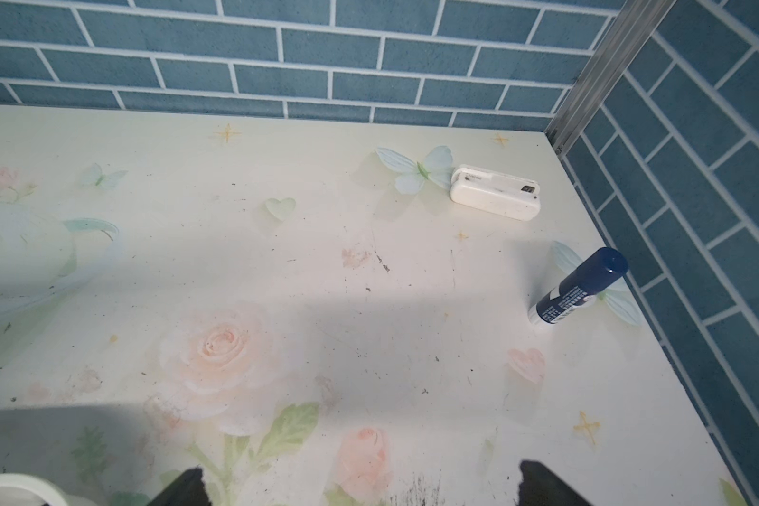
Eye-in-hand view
Question: I'd like the distance from the camera to the blue tube @ (576, 286). Tell me briefly.
Answer: About 27.3 centimeters from the camera.

Question: hmm, the blue tube @ (576, 286)... left of my hand or right? Tell me briefly.
Answer: From what I can see, right.

